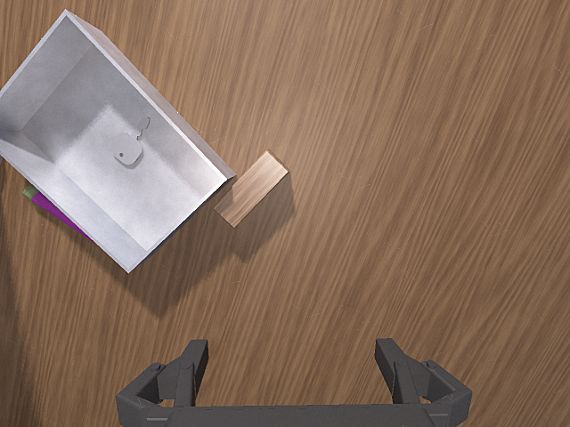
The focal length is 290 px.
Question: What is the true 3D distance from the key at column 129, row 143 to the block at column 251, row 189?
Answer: 0.133 m

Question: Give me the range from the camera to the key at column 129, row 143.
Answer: 0.288 m

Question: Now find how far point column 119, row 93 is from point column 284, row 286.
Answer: 0.258 m

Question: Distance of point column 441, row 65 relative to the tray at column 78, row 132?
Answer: 0.358 m

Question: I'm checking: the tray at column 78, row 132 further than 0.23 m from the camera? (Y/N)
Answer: Y

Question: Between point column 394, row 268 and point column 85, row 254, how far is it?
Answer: 0.341 m

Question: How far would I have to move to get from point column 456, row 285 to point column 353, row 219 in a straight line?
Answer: 0.137 m

